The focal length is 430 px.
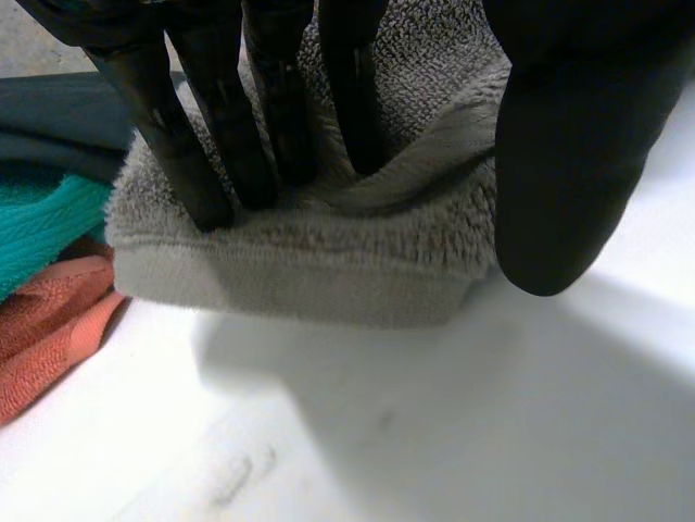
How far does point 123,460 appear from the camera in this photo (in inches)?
6.64

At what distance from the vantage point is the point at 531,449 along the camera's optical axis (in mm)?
95

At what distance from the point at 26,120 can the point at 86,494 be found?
191 millimetres

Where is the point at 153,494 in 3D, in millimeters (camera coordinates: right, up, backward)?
(-68, -80, -147)

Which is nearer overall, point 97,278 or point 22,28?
point 97,278

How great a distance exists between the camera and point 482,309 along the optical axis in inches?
4.89

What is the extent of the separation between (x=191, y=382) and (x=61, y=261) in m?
0.123

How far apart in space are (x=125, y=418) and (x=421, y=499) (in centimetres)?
14.6

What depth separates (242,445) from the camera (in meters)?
0.140

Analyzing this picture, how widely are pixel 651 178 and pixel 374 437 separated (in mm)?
112

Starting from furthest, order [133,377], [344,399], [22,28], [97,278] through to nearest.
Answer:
[22,28], [97,278], [133,377], [344,399]

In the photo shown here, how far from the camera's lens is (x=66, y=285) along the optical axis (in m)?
0.237

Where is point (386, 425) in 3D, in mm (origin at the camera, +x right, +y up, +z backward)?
(10, -44, -117)

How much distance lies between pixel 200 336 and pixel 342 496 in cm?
11.4

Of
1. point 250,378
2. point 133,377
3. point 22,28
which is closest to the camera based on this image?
point 250,378

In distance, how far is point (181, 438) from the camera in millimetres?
158

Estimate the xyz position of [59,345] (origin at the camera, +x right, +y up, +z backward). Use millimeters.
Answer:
(-165, -46, -241)

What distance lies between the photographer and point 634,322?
4.01 inches

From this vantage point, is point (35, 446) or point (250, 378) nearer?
point (250, 378)

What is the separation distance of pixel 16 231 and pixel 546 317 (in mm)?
246

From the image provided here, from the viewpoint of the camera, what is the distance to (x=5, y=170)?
232 mm

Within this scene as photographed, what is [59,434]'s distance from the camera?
0.683ft

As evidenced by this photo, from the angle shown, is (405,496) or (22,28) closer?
(405,496)
